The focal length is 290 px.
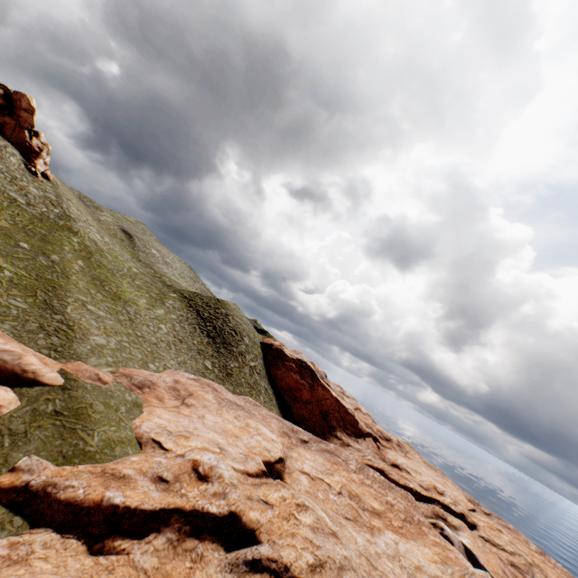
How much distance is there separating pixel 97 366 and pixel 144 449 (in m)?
7.97

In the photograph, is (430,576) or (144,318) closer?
(430,576)

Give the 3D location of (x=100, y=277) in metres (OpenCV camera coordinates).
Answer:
(-23.21, -1.39, 35.62)

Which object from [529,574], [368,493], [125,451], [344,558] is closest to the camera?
[344,558]

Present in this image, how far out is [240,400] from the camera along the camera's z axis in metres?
34.7

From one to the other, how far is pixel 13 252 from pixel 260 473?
30.5m

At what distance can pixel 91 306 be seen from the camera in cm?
2928

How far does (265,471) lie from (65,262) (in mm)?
30463

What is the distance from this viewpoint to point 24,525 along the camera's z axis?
42.4ft

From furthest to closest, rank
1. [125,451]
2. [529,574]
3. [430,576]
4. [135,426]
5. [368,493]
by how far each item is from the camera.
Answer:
[529,574], [368,493], [430,576], [135,426], [125,451]

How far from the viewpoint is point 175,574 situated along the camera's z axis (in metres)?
13.2

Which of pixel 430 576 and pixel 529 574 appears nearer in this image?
pixel 430 576

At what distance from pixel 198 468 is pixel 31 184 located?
45.1 meters

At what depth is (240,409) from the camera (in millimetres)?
31703

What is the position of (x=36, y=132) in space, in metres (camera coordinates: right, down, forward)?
(-40.53, -25.16, 46.41)

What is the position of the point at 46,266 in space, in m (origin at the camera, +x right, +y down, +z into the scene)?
(-24.50, -2.24, 29.20)

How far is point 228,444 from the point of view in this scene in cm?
2406

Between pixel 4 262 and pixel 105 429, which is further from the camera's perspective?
pixel 4 262

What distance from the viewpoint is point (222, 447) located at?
76.3 ft

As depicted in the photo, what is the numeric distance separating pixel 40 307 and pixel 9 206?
17687mm

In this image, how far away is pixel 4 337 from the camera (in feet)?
63.4

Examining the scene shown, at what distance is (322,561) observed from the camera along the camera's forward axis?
15461mm

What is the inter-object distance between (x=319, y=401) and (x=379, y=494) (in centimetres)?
1921
